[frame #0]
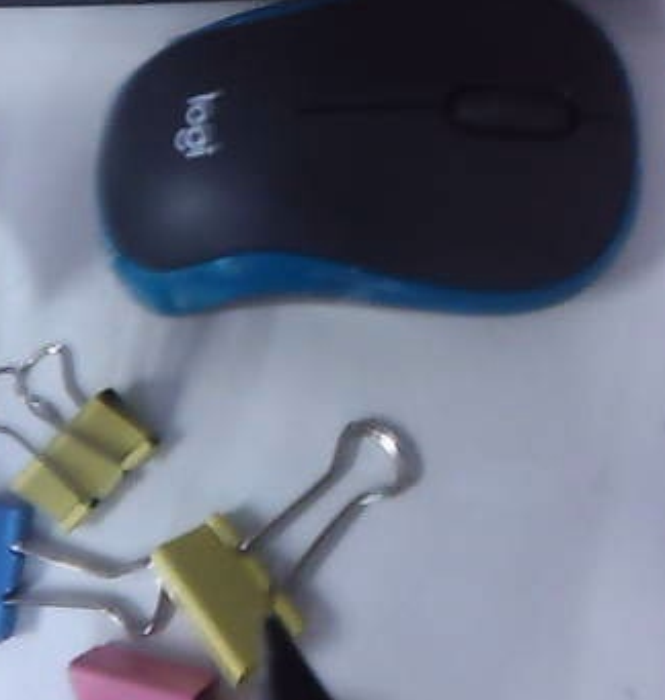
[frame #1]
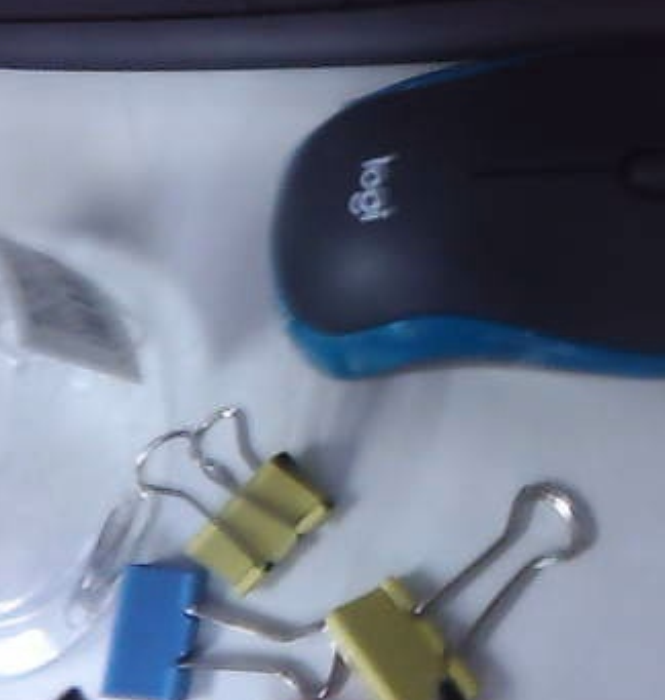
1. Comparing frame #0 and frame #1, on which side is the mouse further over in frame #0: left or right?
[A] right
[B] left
B
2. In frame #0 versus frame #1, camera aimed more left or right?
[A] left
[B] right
B
